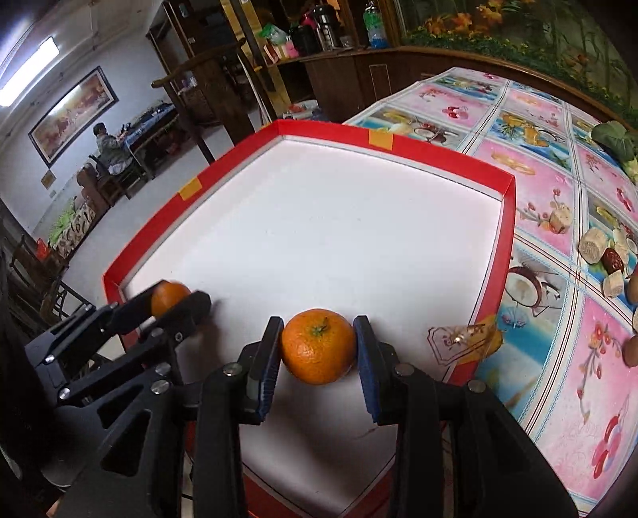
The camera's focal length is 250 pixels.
| depth gap the surface at x=151, y=266 vs the surface at x=498, y=246 (cm) | 6.4 |
| estimated depth of the surface at x=337, y=95 (cm) | 127.9 |
| proximity winner the surface at x=353, y=294 vs the surface at x=138, y=116 | surface at x=353, y=294 |
| viewer distance to the surface at x=334, y=73 (cm) | 114.0 |
| the surface at x=308, y=422 depth (from camera) (cm) | 10.3 |
| dist the surface at x=498, y=246 to the surface at x=138, y=116 (cm) | 515.0 |
